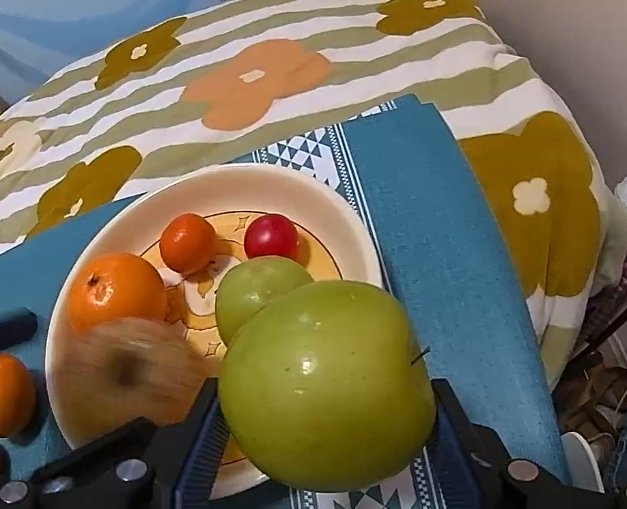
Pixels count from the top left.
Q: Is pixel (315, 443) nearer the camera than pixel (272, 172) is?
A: Yes
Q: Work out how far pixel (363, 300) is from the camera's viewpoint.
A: 9.1 cm
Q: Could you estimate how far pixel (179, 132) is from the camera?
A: 68.6 cm
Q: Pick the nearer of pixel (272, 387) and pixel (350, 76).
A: Pixel (272, 387)
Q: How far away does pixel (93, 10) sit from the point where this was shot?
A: 115.0 cm
